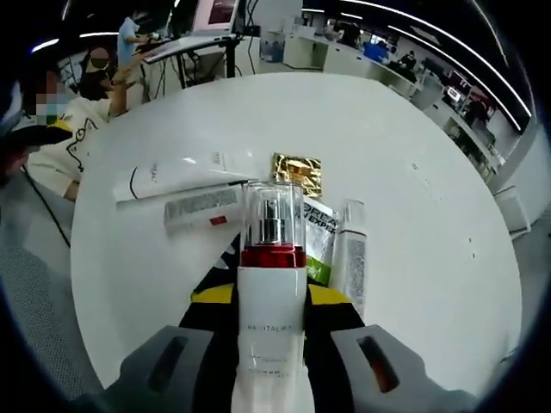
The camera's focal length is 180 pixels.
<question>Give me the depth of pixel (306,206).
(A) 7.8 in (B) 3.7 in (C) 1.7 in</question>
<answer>A</answer>
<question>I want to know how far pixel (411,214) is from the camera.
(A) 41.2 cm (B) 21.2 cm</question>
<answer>B</answer>
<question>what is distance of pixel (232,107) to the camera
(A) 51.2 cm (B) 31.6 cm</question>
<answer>B</answer>
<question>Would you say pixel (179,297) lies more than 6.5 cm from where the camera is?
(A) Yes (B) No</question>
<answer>A</answer>
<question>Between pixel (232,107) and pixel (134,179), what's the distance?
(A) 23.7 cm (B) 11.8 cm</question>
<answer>A</answer>
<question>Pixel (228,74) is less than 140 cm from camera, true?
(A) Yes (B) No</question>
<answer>A</answer>
